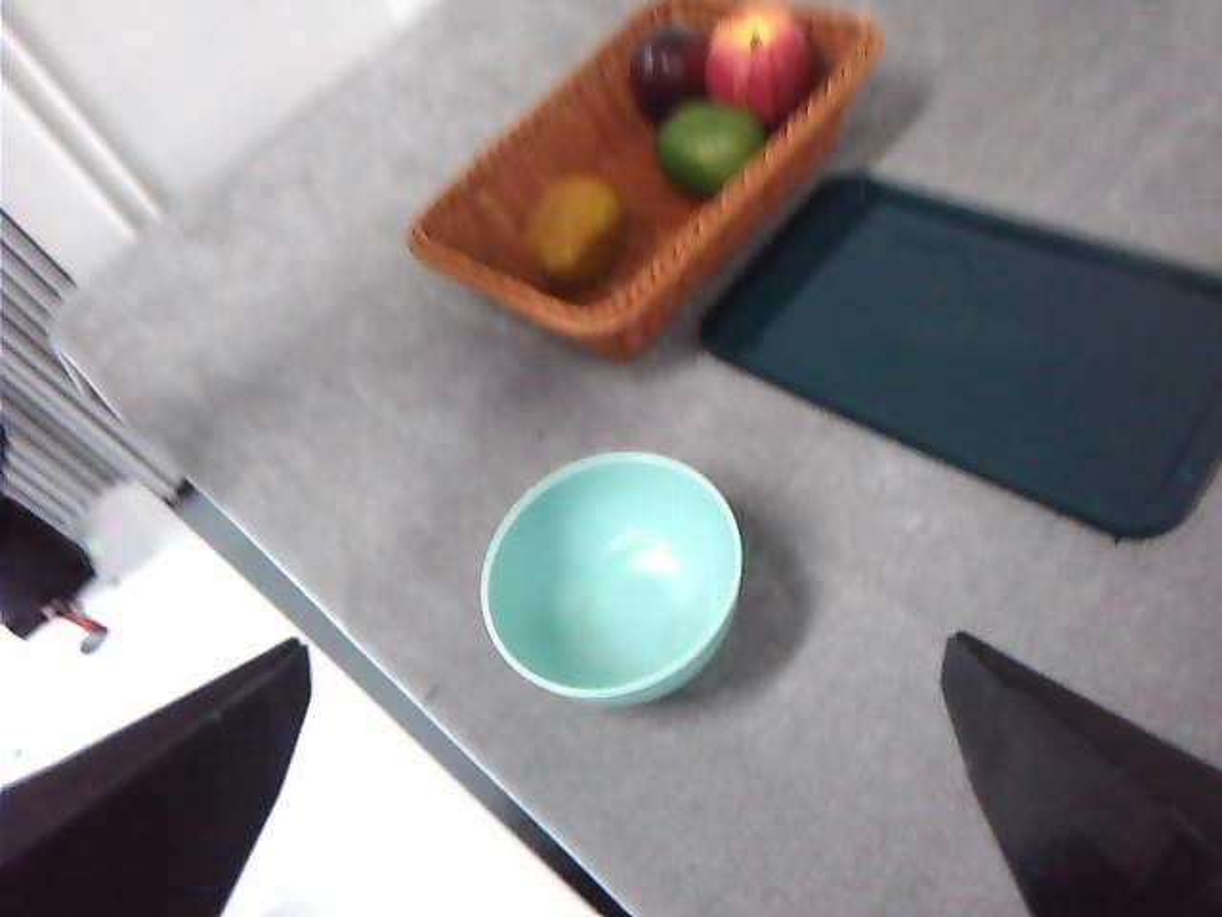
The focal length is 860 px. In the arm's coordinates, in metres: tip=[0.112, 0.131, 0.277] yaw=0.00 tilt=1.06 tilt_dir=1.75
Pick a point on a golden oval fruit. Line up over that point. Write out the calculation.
Golden oval fruit: pixel (575, 228)
Where the gripper would land: below the picture
Error right in the picture ≈ -0.093 m
Error up in the picture ≈ 0.376 m
Picture right, in the arm's axes = (cos(yaw), sin(yaw)) = (cos(0.00), sin(0.00)) = (1.000, 0.000)
Picture up, in the arm's axes = (-sin(yaw), cos(yaw)) = (0.000, 1.000)
Move = error right × picture right + error up × picture up = -0.093 × (1.000, 0.000) + 0.376 × (0.000, 1.000) = (-0.093, 0.376) m
Goal = tip + move = (0.112, 0.131) + (-0.093, 0.376) = (0.019, 0.507) m
Length of the move = √((-0.093)² + 0.376²) = 0.387 m
Lined up before the move (within 0.02 m)? 0.387 ≥ 0.02, so no
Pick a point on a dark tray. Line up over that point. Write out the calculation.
Dark tray: pixel (993, 352)
Where the gripper would land: below the picture
Error right in the picture ≈ 0.121 m
Error up in the picture ≈ 0.272 m
Picture right, in the arm's axes = (cos(yaw), sin(yaw)) = (cos(0.00), sin(0.00)) = (1.000, 0.000)
Picture up, in the arm's axes = (-sin(yaw), cos(yaw)) = (0.000, 1.000)
Move = error right × picture right + error up × picture up = 0.121 × (1.000, 0.000) + 0.272 × (0.000, 1.000) = (0.121, 0.272) m
Goal = tip + move = (0.112, 0.131) + (0.121, 0.272) = (0.233, 0.403) m
Length of the move = √(0.121² + 0.272²) = 0.298 m
Lined up before the move (within 0.02 m)? 0.298 ≥ 0.02, so no
